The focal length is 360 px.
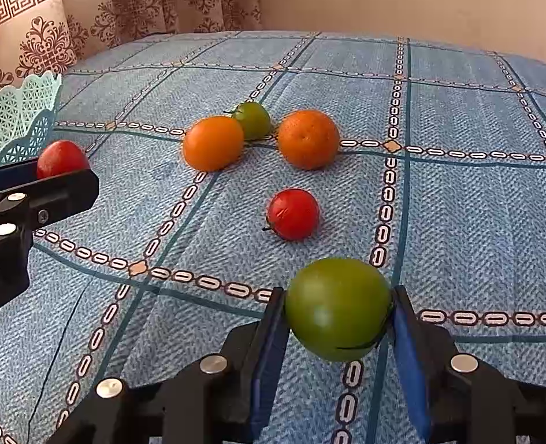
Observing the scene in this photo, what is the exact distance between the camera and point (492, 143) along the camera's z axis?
0.733 feet

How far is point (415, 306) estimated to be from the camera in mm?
156

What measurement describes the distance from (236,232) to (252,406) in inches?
5.46

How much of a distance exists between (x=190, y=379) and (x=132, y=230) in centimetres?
16.0

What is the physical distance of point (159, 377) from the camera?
14.9 centimetres

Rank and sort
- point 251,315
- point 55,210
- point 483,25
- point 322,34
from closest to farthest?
1. point 55,210
2. point 251,315
3. point 322,34
4. point 483,25

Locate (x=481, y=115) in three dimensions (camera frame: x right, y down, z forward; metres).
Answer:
(0.171, -0.089, 0.252)

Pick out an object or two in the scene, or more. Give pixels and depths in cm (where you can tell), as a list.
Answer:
- round green tomato (337, 307): 10.0 cm
- smooth orange fruit (214, 143): 22.9 cm
- stem (234, 111)
- small red tomato (293, 213): 18.3 cm

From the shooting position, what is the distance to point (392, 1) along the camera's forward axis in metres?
0.945

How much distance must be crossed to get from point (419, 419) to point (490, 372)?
0.020m

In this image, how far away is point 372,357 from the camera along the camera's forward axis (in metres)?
0.143

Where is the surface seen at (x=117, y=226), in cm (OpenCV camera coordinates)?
(-10.3, 0.4, 21.9)

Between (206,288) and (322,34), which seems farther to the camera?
(322,34)

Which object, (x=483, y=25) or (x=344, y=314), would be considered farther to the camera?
(x=483, y=25)

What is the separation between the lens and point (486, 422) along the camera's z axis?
52 mm

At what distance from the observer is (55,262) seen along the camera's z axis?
0.660 ft

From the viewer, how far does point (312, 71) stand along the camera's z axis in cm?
34.0

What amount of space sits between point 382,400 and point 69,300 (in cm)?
17.5
